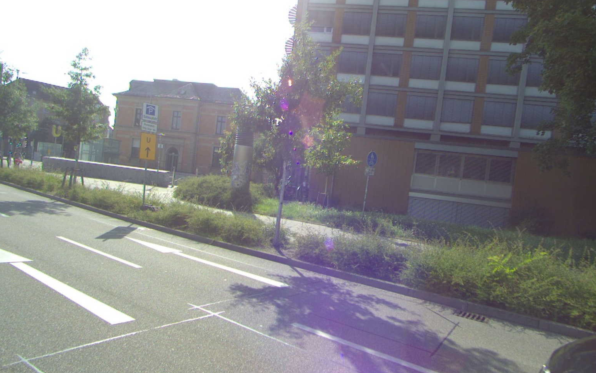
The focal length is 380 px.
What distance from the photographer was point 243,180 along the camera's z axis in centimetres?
1876

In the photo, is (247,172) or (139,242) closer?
(139,242)

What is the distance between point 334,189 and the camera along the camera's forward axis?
24667 mm

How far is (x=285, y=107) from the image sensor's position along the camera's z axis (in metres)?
8.84

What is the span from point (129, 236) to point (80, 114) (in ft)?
32.5

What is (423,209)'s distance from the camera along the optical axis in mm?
23402

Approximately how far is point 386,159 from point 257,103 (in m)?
16.2

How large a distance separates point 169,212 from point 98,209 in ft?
11.8

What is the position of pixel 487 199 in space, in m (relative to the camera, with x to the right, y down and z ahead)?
(11.30, 0.75, 22.59)

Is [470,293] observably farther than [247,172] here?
No

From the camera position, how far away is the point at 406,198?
2357cm

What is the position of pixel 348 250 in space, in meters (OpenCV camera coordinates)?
(1.07, 1.29, 8.00)

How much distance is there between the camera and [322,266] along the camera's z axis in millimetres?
7825

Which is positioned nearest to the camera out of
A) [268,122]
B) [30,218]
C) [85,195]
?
[268,122]

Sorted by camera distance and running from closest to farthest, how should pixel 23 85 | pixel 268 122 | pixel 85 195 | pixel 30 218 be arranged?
pixel 268 122, pixel 30 218, pixel 85 195, pixel 23 85

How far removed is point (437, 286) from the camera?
718cm

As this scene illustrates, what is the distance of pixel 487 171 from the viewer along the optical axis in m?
22.7

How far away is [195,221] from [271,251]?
2630 millimetres

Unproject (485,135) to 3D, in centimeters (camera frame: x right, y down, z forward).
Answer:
(1684, -443, 3419)

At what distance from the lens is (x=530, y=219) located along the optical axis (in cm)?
2036

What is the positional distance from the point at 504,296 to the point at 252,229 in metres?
5.90

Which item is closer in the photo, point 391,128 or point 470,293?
point 470,293

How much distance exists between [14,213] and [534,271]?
12632 mm
